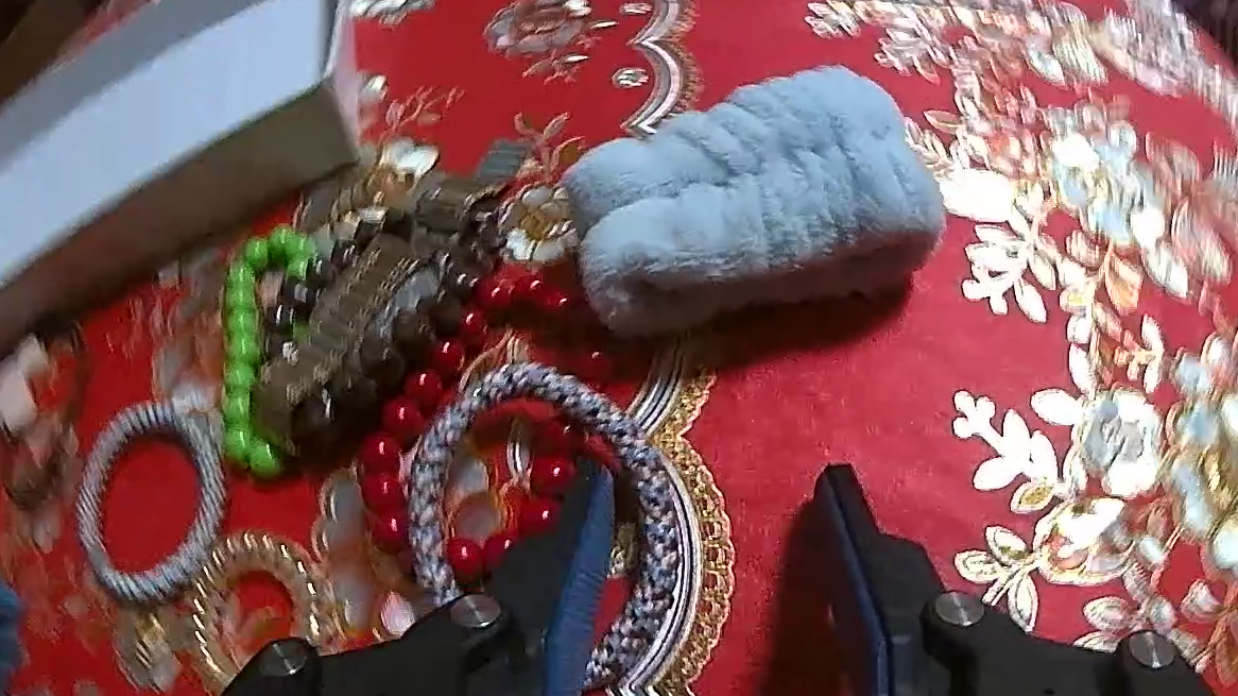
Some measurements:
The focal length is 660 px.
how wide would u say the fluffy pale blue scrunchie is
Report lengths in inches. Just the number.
2.0

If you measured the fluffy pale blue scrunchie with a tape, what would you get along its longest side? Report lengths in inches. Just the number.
3.1

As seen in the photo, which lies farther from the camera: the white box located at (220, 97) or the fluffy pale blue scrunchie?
white box

